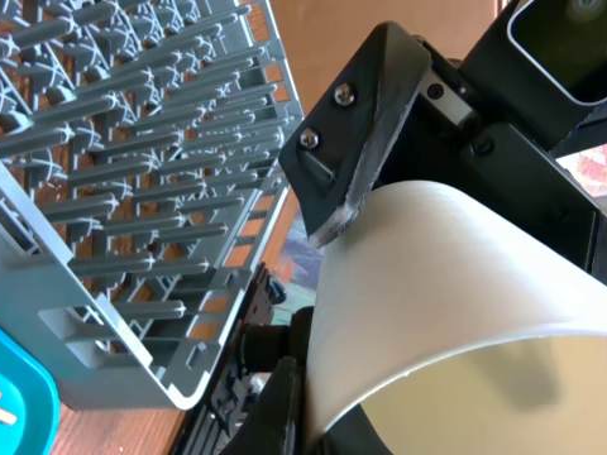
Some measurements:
Prompt: What depth would a depth sensor at the camera report for point (493, 357) in m?
Response: Estimated at 0.118 m.

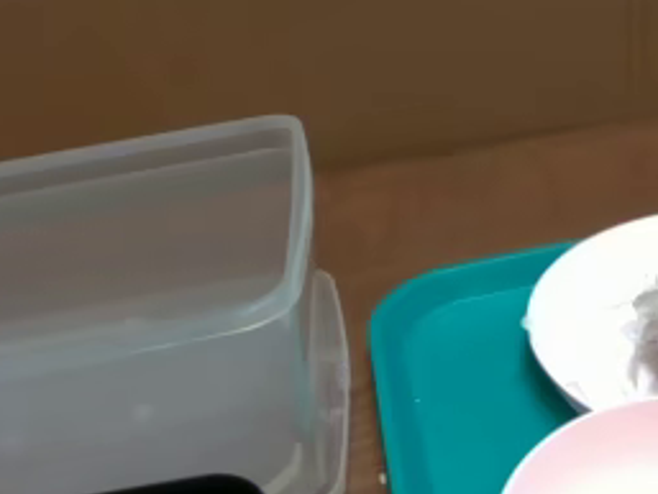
Prompt: What depth would a depth sensor at the camera report for point (19, 438) in m?
Response: Estimated at 0.295 m.

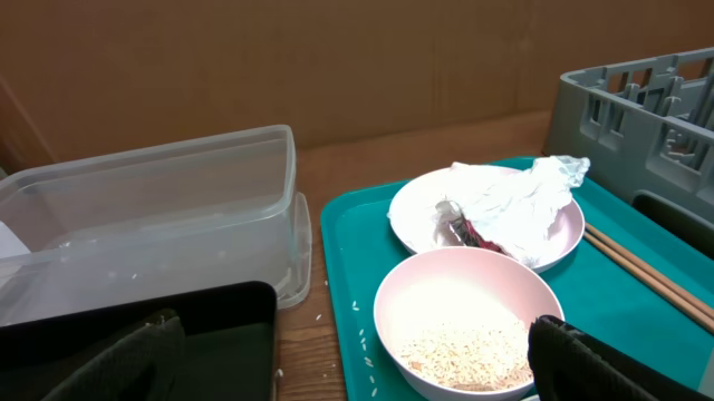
Prompt: What depth would a depth sensor at the camera report for point (391, 40) in m?
Response: Estimated at 0.540 m.

